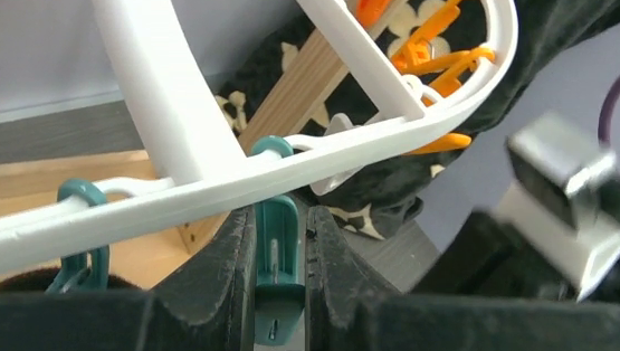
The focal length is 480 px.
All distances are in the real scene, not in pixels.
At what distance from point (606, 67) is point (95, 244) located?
785mm

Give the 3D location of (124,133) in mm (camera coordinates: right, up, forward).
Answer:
(-274, 62, 695)

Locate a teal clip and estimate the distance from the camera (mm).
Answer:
(277,259), 124 mm

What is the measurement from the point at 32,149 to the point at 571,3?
0.698m

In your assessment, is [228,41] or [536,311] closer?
[536,311]

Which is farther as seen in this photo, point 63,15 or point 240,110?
point 240,110

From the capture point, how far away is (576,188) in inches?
7.94

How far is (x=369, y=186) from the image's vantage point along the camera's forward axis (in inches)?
29.37

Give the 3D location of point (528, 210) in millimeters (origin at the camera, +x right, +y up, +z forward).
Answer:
(103, -16, 233)

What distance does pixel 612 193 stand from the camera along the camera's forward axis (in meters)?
0.202

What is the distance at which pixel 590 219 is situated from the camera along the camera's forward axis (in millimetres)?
214

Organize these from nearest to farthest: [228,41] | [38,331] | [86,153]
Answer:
[38,331] < [86,153] < [228,41]

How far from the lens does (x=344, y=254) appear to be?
3.95 inches

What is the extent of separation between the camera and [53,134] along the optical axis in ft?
2.066

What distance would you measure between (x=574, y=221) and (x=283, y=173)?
0.147 metres

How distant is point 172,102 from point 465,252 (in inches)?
6.64

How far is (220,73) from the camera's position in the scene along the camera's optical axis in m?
0.889

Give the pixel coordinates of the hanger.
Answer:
[145, 65]

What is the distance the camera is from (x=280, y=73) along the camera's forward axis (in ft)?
2.559
